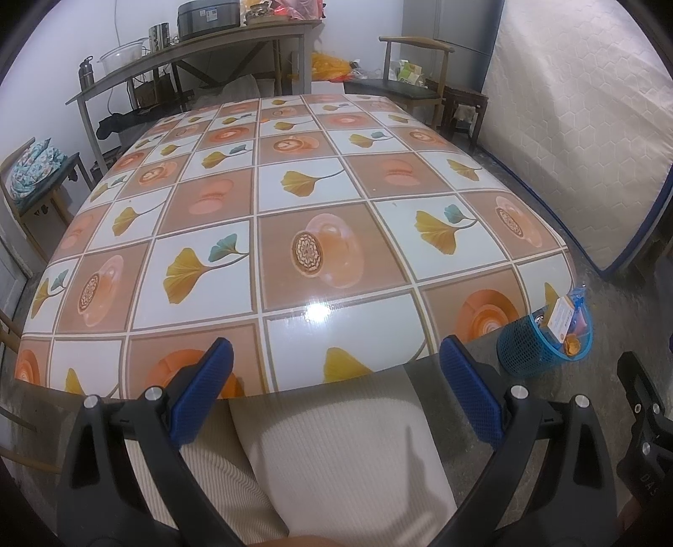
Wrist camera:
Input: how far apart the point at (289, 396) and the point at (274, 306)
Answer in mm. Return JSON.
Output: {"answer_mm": 58}
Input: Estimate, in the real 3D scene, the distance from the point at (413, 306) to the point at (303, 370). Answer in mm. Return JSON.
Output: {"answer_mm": 78}
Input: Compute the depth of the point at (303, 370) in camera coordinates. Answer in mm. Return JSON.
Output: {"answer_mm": 132}
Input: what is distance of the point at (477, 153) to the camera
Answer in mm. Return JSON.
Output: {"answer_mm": 1501}
